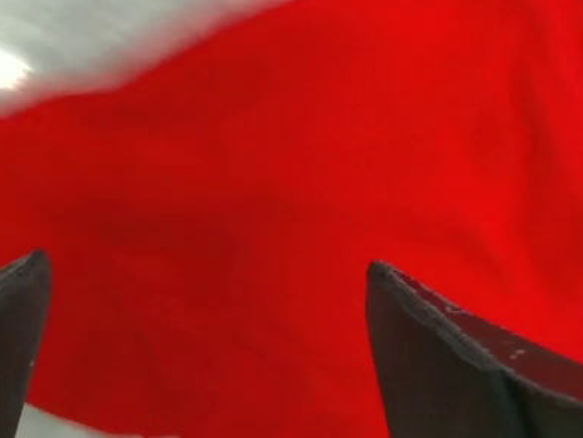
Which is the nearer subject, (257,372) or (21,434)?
(21,434)

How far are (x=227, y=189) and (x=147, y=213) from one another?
0.041 m

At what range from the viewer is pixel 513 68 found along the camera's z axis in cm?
35.3

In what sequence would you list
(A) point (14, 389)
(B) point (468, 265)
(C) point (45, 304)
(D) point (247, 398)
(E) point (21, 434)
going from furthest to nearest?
(B) point (468, 265) → (D) point (247, 398) → (E) point (21, 434) → (C) point (45, 304) → (A) point (14, 389)

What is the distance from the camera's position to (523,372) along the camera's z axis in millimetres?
84

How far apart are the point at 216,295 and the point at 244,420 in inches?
2.81

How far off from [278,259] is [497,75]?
0.558ft

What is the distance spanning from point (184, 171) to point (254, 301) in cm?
7.6

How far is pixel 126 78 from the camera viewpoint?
0.844ft

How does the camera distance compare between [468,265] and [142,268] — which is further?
[468,265]

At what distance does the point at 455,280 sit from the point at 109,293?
20.3 cm

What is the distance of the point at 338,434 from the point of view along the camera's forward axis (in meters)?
0.334

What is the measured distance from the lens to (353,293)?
1.069ft

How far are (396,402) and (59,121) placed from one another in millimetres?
190

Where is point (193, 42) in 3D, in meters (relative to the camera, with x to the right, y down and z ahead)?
(-0.046, -0.083, 0.269)

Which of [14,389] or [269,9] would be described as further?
[269,9]

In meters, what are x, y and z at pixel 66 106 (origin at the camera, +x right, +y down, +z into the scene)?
(-0.099, -0.049, 0.246)

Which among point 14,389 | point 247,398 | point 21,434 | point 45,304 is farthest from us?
point 247,398

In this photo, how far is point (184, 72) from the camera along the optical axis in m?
0.268

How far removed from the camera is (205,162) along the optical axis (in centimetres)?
27.4

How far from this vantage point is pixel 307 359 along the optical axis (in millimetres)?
317

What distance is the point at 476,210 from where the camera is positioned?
356 millimetres

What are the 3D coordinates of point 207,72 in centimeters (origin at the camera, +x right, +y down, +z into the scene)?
(-4.0, -6.9, 27.2)
